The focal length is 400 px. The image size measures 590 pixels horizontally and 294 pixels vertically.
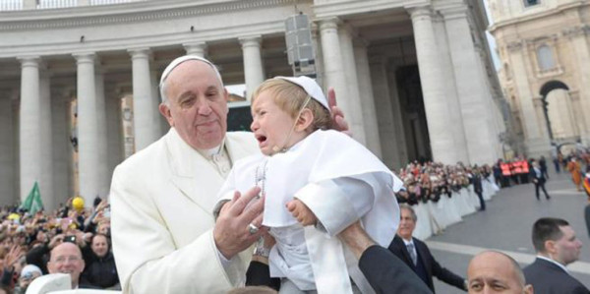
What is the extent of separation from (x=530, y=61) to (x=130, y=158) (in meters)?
71.4

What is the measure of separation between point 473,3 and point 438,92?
1691 centimetres

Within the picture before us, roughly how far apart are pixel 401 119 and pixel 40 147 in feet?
86.1

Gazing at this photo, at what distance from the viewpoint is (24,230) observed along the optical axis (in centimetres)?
976

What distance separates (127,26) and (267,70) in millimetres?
10609

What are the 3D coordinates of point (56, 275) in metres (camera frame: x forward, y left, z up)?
(2.48, 1.47, -0.80)

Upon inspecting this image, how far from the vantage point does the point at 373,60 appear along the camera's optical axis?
31.3 metres

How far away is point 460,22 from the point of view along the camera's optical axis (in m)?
24.0

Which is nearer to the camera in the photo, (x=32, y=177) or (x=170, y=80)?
(x=170, y=80)

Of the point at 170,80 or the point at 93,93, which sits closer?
the point at 170,80

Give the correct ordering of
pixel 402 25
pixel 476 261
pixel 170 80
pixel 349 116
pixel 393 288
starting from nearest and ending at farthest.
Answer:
pixel 393 288
pixel 170 80
pixel 476 261
pixel 349 116
pixel 402 25

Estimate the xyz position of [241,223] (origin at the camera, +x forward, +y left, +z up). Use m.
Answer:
(1.55, 0.21, -0.30)

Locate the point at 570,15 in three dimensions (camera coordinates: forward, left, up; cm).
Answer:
(5709, -3926, 1876)

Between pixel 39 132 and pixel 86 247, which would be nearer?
pixel 86 247

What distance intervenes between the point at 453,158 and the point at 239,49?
1633 cm

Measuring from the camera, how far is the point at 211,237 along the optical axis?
1661 millimetres

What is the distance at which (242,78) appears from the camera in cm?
3309

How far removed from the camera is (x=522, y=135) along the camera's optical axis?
216 ft

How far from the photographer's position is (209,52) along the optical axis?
1127 inches

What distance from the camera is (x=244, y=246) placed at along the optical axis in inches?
65.2

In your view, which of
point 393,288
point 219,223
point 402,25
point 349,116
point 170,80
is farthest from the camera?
point 402,25

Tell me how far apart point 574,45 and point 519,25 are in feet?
27.9

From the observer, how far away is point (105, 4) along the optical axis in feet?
86.2
